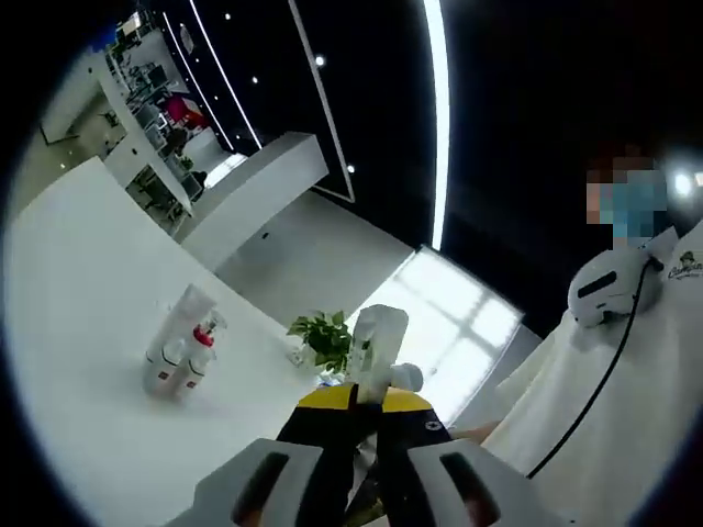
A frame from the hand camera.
Distance, the white bottle @ (379,349) to point (231,155)?
=> My estimate is 6764 mm.
At what distance from the camera does point (231,155) appear?
=> That's 4842 mm.
What's nearer the camera in this picture, the white bottle @ (379,349) or point (197,316)?
=> Should be the white bottle @ (379,349).
Compute the depth of point (328,358) in camera coordinates.
=> About 1124 mm.
Which one is deeper in the image, point (270,354) or point (421,180)?
=> I'd go with point (421,180).
